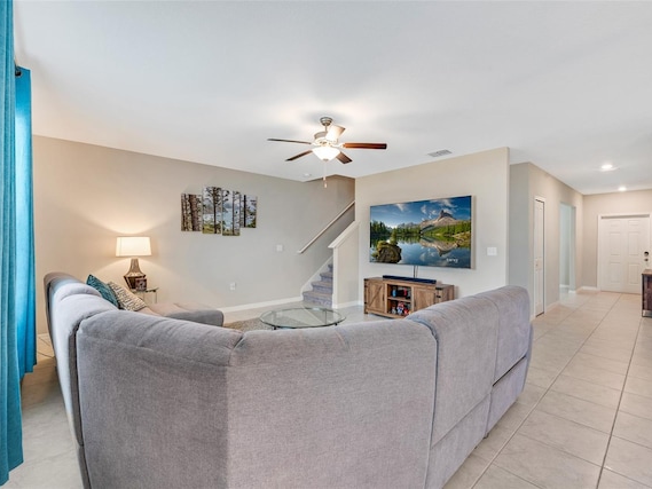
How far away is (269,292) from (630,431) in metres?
4.99

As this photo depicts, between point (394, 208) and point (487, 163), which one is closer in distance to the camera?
point (487, 163)

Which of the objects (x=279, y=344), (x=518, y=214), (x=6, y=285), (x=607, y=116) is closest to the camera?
(x=279, y=344)

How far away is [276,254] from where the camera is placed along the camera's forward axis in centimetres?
617

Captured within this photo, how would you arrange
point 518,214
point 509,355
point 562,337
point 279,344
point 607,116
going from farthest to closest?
point 518,214, point 562,337, point 607,116, point 509,355, point 279,344

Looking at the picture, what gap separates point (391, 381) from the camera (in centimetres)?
118

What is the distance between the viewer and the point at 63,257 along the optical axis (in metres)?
4.06

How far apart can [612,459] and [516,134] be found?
10.3 ft

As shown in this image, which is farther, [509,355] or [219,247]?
[219,247]

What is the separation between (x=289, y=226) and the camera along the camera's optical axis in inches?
250

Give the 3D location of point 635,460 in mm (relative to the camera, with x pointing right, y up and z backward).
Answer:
(1753, -1227, -1846)

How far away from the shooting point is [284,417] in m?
1.02

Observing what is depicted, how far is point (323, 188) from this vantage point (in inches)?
274

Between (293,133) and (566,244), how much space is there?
7.98 m

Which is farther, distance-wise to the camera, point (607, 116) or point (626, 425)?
point (607, 116)

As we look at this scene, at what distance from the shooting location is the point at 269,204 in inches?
238

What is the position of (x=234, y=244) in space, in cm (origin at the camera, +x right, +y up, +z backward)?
(-157, 0, -559)

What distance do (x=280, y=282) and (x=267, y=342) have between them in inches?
207

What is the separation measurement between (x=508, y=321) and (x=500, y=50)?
5.69 feet

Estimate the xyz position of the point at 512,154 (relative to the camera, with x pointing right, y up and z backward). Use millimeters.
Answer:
(2595, 1259, -4531)

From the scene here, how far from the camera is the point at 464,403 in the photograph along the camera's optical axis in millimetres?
1588

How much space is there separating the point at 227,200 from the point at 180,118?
7.27 feet

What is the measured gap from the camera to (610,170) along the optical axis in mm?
5430
